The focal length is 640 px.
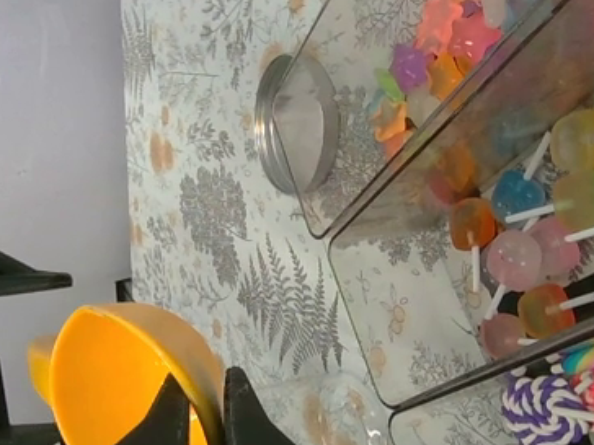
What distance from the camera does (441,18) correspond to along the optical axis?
0.28 m

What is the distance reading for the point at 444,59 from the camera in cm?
28.7

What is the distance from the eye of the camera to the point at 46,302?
85.2cm

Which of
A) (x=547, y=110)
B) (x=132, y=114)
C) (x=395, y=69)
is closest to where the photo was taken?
(x=547, y=110)

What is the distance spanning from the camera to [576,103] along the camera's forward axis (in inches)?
9.48

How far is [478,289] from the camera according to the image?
0.28 metres

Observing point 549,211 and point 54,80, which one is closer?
point 549,211

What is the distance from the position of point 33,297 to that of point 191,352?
0.78 m

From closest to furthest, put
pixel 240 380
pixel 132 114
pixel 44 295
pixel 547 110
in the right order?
pixel 240 380, pixel 547 110, pixel 132 114, pixel 44 295

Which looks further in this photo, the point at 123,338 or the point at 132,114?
the point at 132,114

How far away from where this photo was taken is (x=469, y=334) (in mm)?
306

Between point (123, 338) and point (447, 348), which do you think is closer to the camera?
point (123, 338)

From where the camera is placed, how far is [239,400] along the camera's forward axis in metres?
0.11

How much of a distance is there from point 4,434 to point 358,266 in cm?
21.2

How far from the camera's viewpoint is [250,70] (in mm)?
472

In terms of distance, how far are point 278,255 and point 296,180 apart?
6.5 cm

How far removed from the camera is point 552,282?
0.25 meters

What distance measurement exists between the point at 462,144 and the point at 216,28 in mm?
324

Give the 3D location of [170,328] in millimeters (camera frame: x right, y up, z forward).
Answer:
(-30, -25, 146)

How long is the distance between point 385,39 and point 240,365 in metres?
0.31

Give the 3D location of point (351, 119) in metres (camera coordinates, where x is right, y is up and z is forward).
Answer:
(0.029, 0.056, 0.369)

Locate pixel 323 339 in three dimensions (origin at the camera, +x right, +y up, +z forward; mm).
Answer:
(17, -77, 420)

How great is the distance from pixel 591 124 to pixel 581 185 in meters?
0.02
